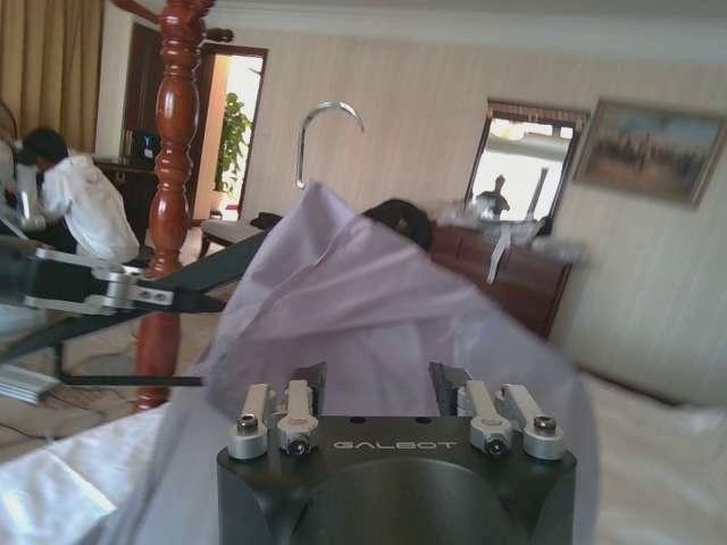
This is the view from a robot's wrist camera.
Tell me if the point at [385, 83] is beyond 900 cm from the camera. No.
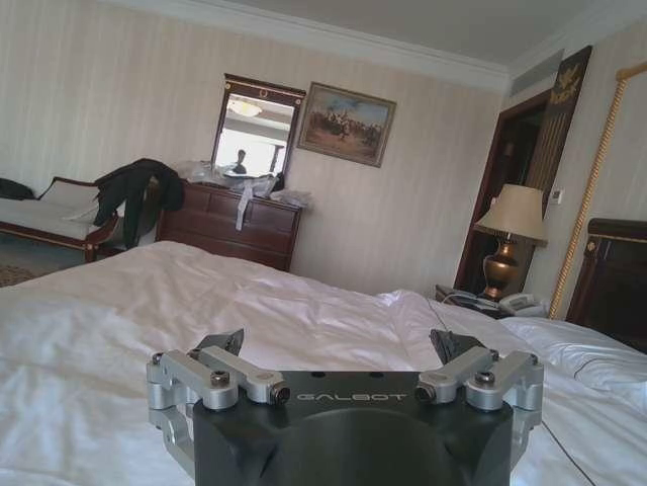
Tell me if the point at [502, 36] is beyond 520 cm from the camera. No.
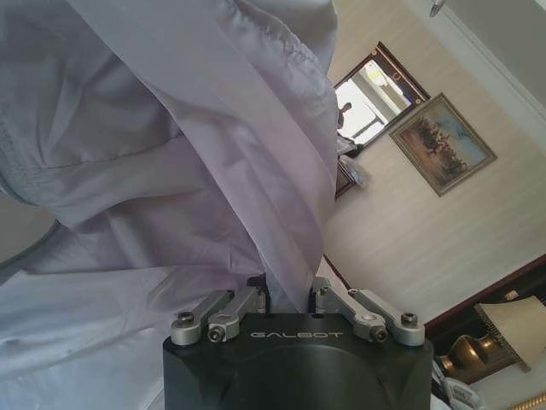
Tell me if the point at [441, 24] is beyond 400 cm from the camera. No.
